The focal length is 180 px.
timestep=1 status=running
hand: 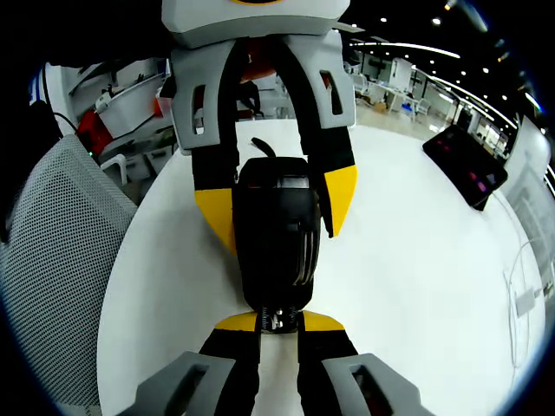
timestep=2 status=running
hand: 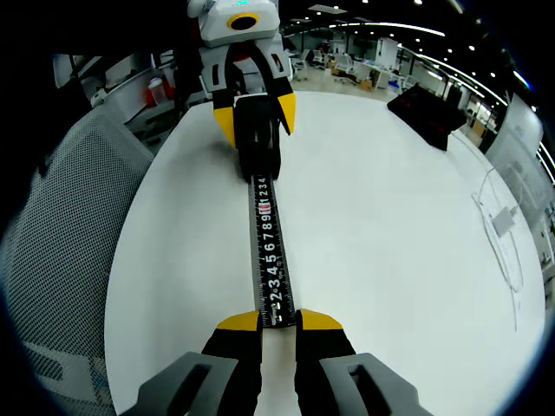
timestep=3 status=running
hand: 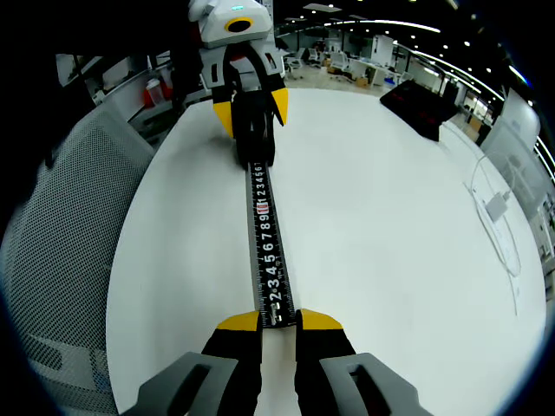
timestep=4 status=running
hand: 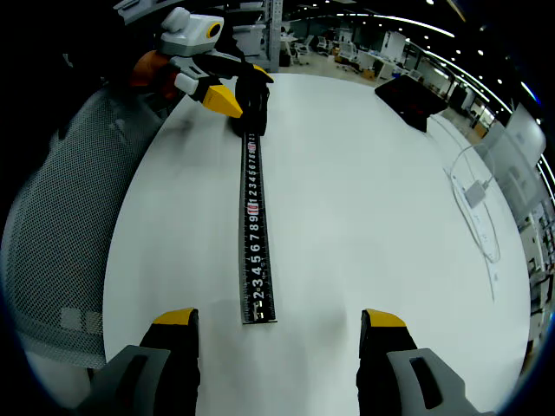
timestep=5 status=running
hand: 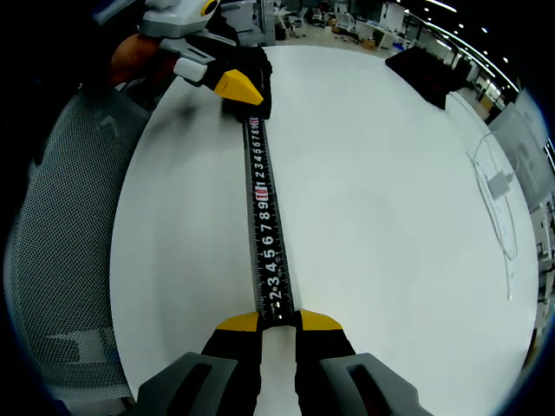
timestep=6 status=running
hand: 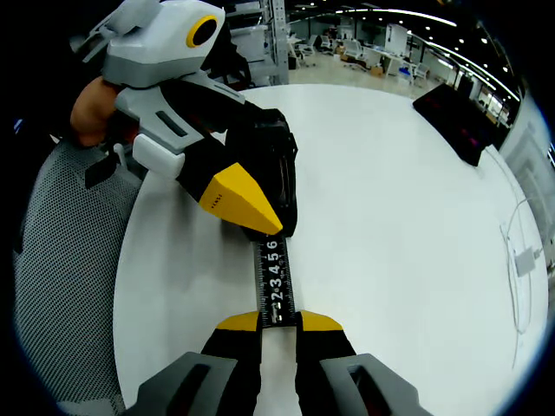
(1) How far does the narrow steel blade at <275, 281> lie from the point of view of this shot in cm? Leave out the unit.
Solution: 11.4
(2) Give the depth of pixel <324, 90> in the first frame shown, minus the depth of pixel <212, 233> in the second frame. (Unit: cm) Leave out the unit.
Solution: -9.3
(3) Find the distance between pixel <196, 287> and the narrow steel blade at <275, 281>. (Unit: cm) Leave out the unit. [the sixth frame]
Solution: 7.9
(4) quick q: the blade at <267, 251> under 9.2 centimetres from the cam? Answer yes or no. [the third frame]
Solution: no
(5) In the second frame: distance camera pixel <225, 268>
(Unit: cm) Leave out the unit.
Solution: 15.0
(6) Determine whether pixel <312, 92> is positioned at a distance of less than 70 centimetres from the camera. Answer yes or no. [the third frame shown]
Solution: yes
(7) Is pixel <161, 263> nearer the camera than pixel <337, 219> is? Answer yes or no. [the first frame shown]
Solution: no
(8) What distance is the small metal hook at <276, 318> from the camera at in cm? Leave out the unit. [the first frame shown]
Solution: 11.2
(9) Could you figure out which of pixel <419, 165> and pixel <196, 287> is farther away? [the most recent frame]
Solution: pixel <419, 165>
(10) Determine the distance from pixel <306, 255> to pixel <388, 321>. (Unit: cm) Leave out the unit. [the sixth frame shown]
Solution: 9.6
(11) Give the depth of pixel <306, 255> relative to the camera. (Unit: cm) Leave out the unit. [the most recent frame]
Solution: 15.4
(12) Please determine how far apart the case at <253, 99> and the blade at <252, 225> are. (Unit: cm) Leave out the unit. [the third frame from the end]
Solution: 18.7
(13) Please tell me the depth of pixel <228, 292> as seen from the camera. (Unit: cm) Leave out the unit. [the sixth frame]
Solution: 14.0
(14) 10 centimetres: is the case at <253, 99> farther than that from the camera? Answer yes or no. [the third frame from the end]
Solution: yes
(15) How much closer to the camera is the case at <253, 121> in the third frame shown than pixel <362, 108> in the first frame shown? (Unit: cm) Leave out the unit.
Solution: 247.2
